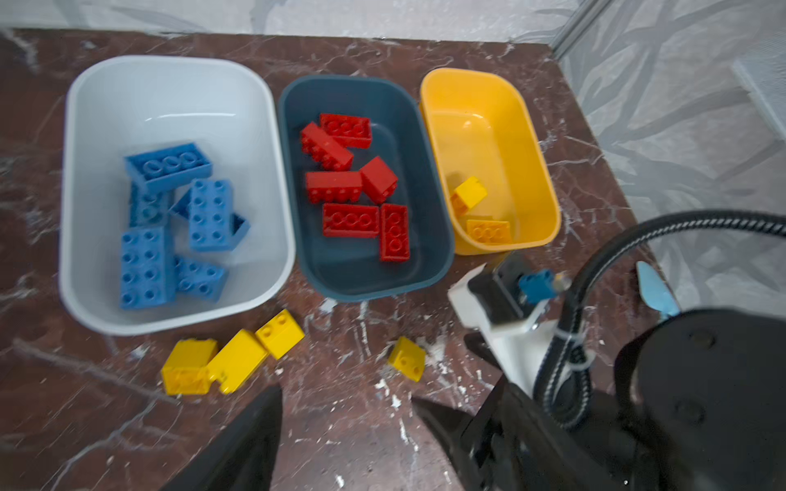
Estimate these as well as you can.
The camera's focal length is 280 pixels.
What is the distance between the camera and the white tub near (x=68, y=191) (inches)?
8.4 inches
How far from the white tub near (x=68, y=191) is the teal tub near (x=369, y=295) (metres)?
0.249 metres
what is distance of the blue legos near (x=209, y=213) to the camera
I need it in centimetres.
25.7 centimetres
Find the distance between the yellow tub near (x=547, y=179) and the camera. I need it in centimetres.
37.3 centimetres
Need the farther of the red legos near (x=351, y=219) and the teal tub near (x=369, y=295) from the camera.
the red legos
